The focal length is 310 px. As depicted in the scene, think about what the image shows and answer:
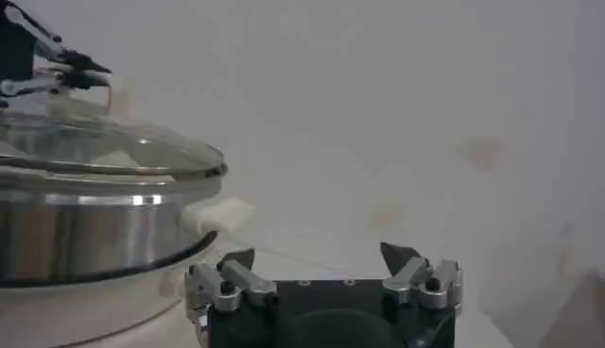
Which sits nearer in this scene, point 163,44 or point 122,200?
point 122,200

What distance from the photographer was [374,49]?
0.58 m

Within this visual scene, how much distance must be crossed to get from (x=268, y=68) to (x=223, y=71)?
95mm

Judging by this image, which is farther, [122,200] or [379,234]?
[379,234]

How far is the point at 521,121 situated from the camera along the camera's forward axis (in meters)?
0.57

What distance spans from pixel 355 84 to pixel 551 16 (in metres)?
0.35

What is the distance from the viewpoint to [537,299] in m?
0.62

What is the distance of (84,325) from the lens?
23.4cm

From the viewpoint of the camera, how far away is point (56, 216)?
201 millimetres

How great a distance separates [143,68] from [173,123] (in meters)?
0.13

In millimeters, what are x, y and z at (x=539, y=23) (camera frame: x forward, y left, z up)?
(538, -405, 272)

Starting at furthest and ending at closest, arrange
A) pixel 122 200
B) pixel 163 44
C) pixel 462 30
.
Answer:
1. pixel 163 44
2. pixel 462 30
3. pixel 122 200

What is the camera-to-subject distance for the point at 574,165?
0.57 meters

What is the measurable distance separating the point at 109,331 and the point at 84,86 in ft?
0.81

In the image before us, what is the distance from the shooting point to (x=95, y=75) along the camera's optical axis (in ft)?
1.09

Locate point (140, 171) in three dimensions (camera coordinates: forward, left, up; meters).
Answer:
(0.235, 0.125, 0.006)

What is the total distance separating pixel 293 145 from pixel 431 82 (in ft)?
0.94

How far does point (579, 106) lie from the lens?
1.803 feet

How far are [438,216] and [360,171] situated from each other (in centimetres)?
17.6

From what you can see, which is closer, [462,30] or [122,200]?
[122,200]

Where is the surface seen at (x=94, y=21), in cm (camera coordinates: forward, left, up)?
(65.5, 44.9, 33.6)

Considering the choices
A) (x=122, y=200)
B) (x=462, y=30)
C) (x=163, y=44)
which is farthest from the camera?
(x=163, y=44)

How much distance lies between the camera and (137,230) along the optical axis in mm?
236
